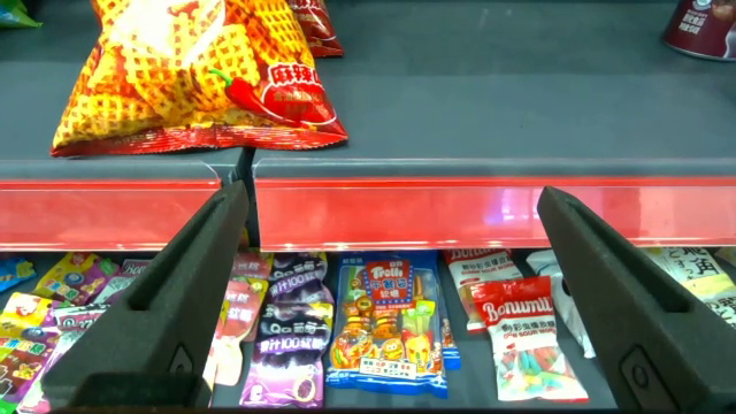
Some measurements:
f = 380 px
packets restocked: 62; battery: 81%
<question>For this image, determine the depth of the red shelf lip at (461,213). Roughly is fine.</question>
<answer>256 mm</answer>
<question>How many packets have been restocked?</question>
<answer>62 packets</answer>
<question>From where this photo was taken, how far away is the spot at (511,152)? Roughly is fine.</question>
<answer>243 mm</answer>
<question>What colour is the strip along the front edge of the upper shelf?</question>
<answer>The strip along the front edge of the upper shelf is red.</answer>
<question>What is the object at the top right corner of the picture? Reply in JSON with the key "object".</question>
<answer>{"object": "dark brown can, partly in view"}</answer>
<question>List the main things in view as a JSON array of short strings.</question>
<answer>["waffle-patterned snack bag", "dark can", "grey shelves", "candy packets", "gripper fingers"]</answer>
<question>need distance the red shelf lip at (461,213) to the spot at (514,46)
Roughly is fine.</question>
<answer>185 mm</answer>
